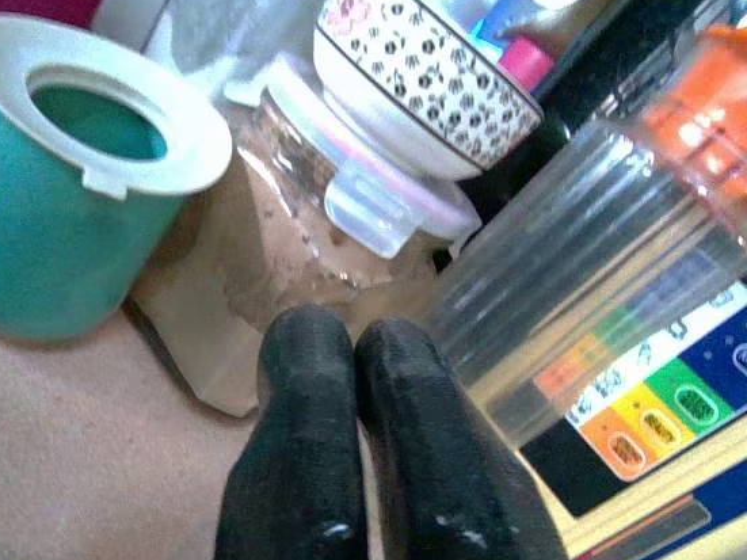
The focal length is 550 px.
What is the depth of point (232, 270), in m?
0.229
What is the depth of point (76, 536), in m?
0.182
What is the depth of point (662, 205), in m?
0.192
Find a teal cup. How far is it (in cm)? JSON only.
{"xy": [35, 224], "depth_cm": 18.2}
